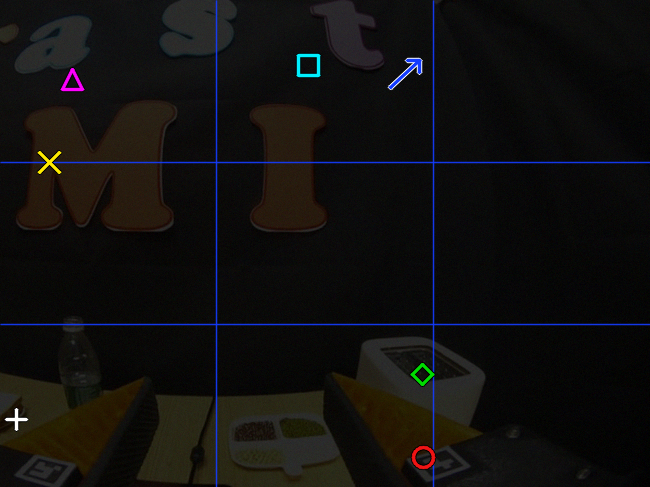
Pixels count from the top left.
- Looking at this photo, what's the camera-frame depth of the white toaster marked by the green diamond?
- 36.6 cm
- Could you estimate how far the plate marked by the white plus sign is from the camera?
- 31.5 cm
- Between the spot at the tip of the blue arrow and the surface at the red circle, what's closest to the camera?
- the surface at the red circle
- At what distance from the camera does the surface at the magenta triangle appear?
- 54.8 cm
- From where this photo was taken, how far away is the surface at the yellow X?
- 53.5 cm
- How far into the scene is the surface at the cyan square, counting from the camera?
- 71.5 cm
